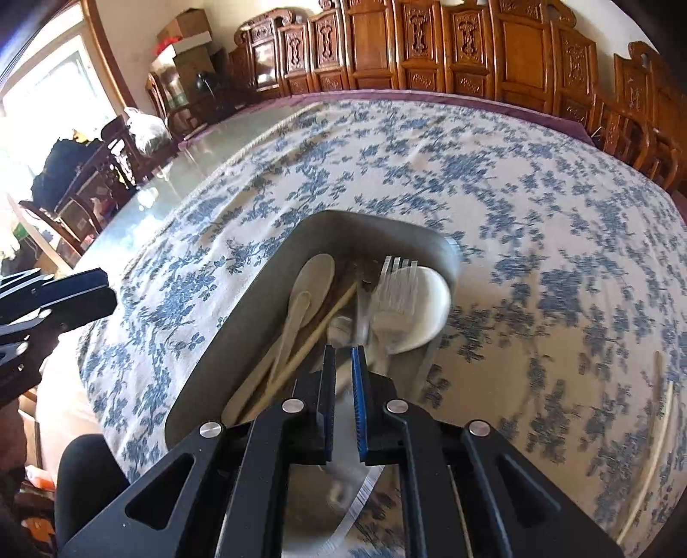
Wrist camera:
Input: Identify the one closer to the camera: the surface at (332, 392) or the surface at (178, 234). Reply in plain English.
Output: Comparing how far the surface at (332, 392) and the surface at (178, 234) are from the camera, the nearer is the surface at (332, 392).
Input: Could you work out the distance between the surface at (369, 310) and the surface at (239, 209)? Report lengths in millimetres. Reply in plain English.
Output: distance from the surface at (369, 310) to the surface at (239, 209) is roughly 250 mm
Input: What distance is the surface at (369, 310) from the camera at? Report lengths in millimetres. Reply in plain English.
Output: From the viewpoint of this photo, the surface at (369, 310) is 187 mm away.
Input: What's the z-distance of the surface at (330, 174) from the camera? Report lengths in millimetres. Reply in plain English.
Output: The distance from the camera to the surface at (330, 174) is 334 mm.
